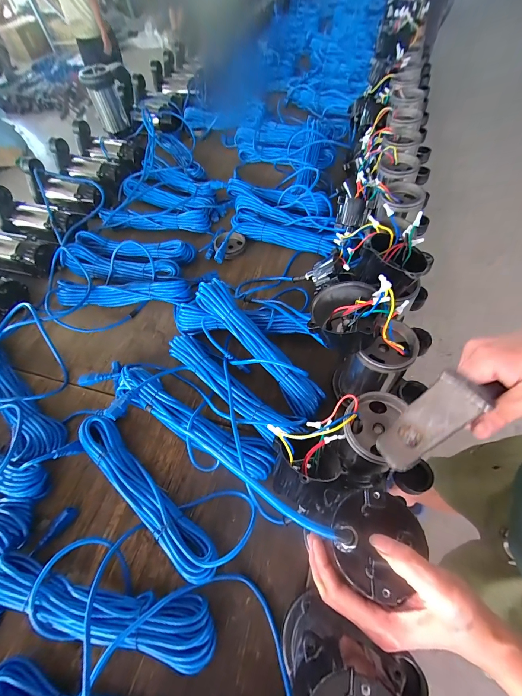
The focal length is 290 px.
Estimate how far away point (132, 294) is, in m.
0.716
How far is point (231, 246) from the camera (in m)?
0.804
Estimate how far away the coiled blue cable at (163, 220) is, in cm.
89.2
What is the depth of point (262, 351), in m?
0.540
